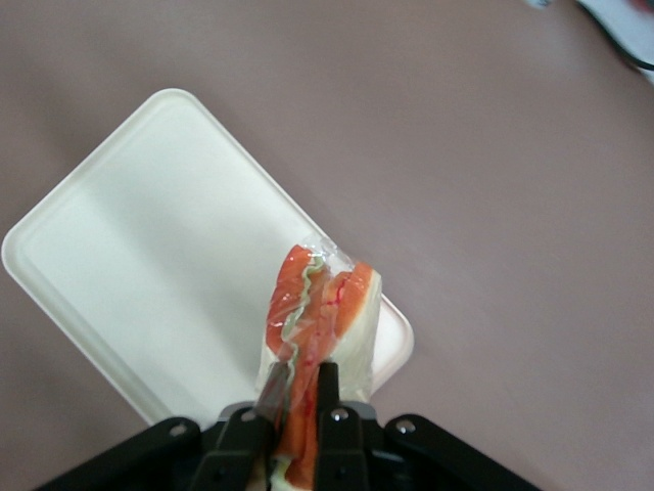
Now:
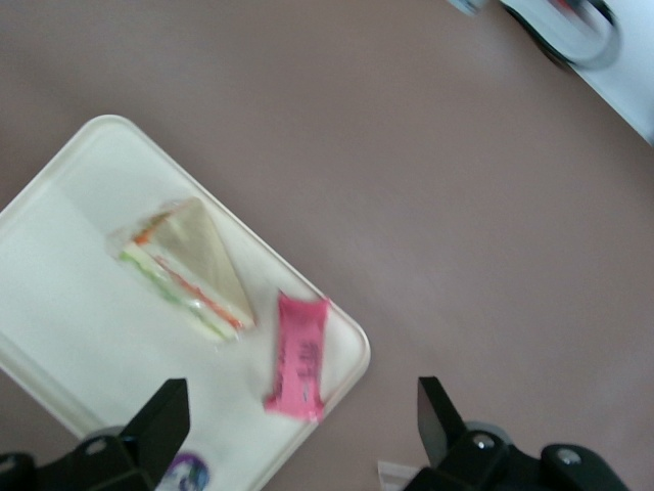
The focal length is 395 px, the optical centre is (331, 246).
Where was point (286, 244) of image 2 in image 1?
[337, 228]
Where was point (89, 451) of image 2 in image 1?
on the gripper
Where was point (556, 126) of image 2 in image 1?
[620, 128]
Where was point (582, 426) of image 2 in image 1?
[622, 435]
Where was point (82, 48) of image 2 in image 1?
[152, 22]
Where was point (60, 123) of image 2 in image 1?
[127, 94]
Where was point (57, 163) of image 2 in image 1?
[122, 132]
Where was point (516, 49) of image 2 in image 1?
[585, 46]
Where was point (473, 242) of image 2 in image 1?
[524, 241]
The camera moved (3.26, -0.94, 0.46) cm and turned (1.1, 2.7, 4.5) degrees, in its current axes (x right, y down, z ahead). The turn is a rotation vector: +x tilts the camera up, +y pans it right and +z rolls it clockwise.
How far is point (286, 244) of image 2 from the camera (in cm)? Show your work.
Match in image 1: (337, 228)
Lens distortion: small
Corrected for the turn = (337, 228) rotated by (-1.1, -2.7, -4.5) degrees = (317, 236)
Disparity in x = 317 - 286 = 31 px
Pixels from centre = 317 - 331 = -14 px
Depth = (focal length * move right - pixels from centre * move ahead) / disparity = (395 * 3.26 - (-14) * 0.46) / 31 = (1287.7 - (-6.44)) / 31 = 1294.14 / 31 = 41.7 cm
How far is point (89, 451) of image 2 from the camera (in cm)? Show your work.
Match in image 1: it moves with the camera, so can't triangulate
Estimated depth ≈ 9.4 cm
